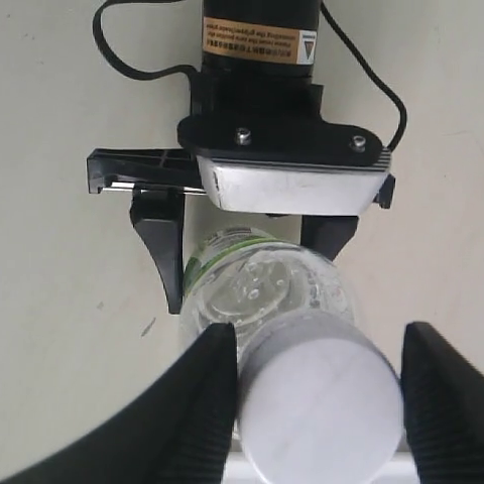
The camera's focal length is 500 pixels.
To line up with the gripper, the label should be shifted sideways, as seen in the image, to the right.
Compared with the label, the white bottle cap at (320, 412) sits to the right in the photo.
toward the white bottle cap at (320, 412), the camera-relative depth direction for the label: closer
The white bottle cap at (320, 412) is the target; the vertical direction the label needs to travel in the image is down.
